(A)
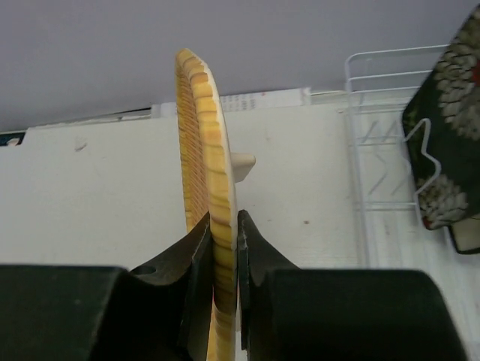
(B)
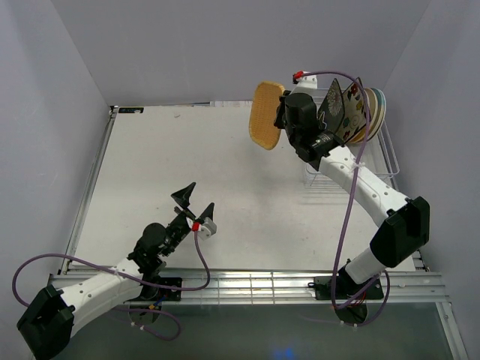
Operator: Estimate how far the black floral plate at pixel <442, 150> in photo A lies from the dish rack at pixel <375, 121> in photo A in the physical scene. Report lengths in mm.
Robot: About 152 mm
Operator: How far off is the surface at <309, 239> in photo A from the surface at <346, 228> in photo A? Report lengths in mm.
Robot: About 57 mm
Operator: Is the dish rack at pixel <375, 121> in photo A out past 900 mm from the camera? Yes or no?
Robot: No
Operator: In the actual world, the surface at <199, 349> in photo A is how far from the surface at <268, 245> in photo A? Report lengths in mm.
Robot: About 38 mm
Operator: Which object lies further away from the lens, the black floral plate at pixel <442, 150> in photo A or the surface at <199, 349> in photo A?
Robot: The black floral plate at pixel <442, 150> in photo A
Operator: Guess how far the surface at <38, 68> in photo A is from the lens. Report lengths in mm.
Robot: About 519 mm
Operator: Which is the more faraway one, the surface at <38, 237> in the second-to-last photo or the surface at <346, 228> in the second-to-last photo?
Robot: The surface at <38, 237> in the second-to-last photo
